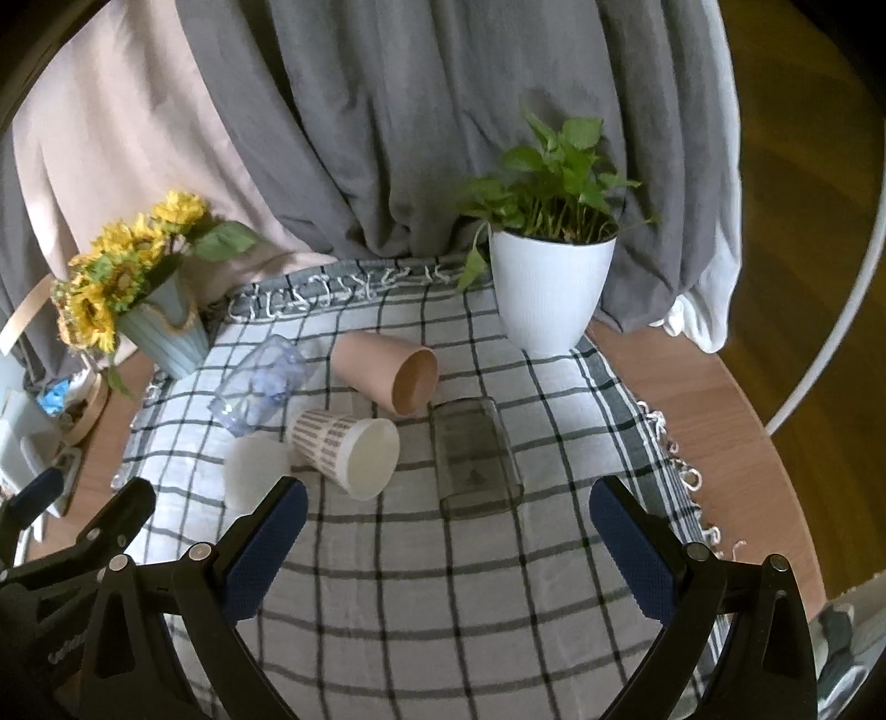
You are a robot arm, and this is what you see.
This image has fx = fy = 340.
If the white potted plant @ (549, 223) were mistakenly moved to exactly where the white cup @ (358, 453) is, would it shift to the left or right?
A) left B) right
A
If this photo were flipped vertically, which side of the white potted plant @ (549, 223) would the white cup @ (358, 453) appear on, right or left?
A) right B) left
B
